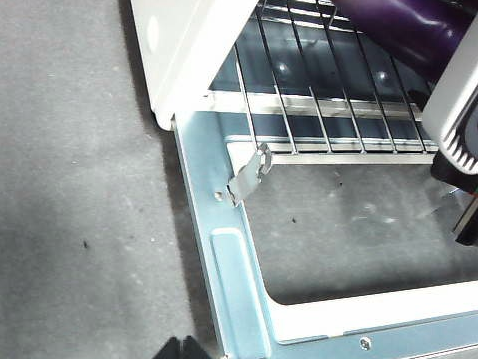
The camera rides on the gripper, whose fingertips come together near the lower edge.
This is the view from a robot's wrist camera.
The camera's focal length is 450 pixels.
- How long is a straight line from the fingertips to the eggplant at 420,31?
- 20.0cm.
